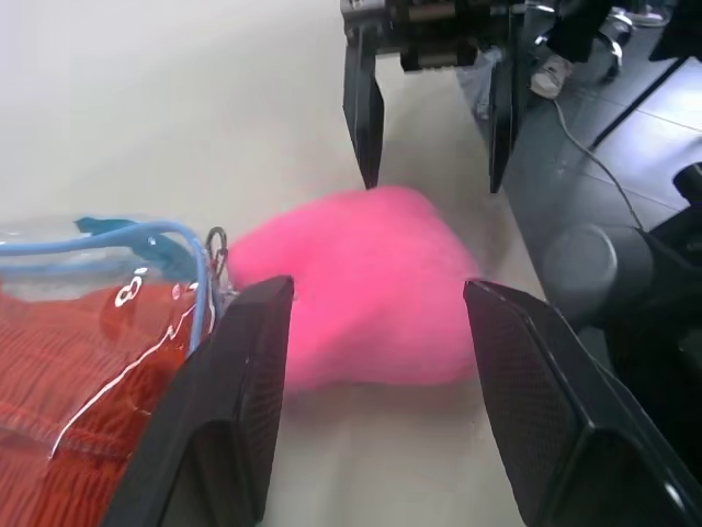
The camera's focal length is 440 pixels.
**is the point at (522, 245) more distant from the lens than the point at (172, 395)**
yes

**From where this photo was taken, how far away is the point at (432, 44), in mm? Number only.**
214

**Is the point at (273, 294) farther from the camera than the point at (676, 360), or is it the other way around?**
point at (676, 360)

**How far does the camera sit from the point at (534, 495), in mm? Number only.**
67

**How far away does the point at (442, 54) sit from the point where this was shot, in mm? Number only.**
217

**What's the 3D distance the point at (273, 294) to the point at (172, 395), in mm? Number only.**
27

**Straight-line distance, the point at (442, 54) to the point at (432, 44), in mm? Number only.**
7

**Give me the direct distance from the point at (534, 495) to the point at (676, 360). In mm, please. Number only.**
314

